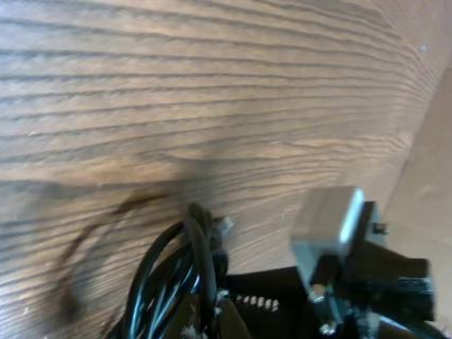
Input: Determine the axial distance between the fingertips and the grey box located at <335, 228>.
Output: About 47 millimetres.
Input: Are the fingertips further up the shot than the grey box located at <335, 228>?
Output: No.
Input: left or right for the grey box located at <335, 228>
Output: Right.
